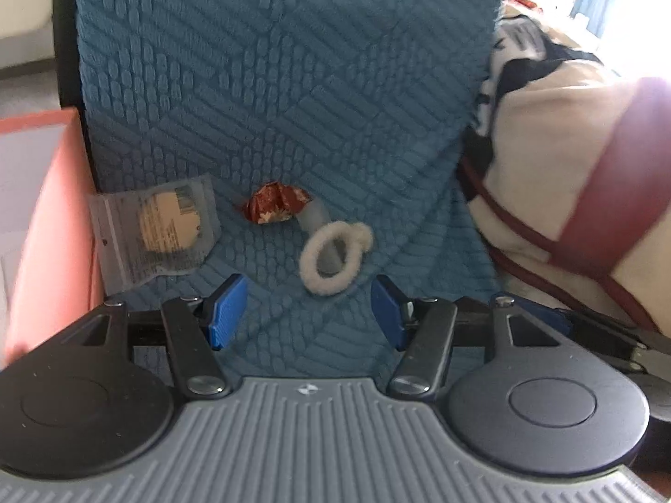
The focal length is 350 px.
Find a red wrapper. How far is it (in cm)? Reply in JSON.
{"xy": [275, 201], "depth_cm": 28.9}
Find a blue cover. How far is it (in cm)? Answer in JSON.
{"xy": [314, 51], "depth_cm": 24.6}
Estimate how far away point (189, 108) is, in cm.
24.3
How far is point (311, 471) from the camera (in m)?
0.040
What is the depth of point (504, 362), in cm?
6.1
